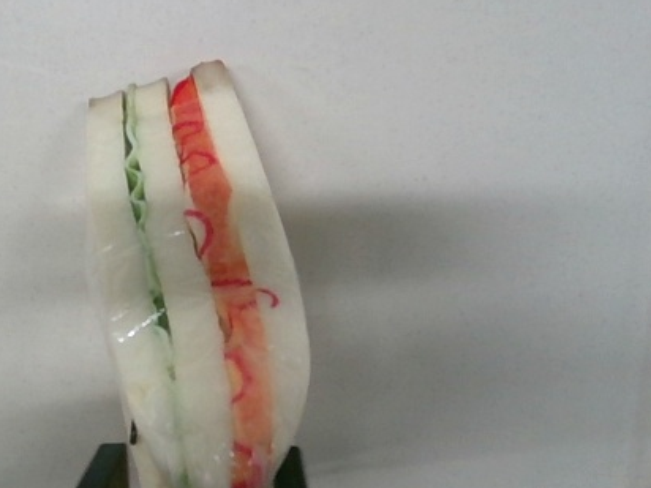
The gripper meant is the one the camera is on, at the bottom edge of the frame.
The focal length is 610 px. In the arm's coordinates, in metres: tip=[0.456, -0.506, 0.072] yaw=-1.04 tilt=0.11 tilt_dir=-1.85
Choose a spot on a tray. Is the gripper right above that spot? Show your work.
Tray: pixel (493, 97)
Where the gripper would land: (202, 476)
Error right in the image ≈ 0.103 m
Error up in the image ≈ 0.100 m
Image right, in the arm's axes = (cos(yaw), sin(yaw)) = (cos(-1.04), sin(-1.04)) = (0.506, -0.862)
Image up, in the arm's axes = (-sin(yaw), cos(yaw)) = (0.862, 0.506)
Move = error right * image right + error up * image up = 0.103 * (0.506, -0.862) + 0.100 * (0.862, 0.506) = (0.138, -0.038) m
New position = tip + move = (0.456, -0.506) + (0.138, -0.038) = (0.594, -0.544) m
Length of the move = sqrt(0.138^2 + (-0.038)^2) = 0.143 m
Lined up (within 0.02 m)? 0.143 >= 0.02, so no
